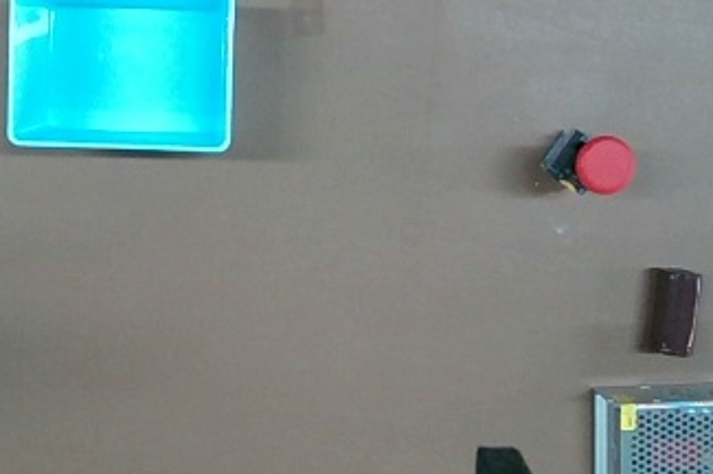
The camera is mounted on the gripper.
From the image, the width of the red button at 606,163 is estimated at 3.9 cm.
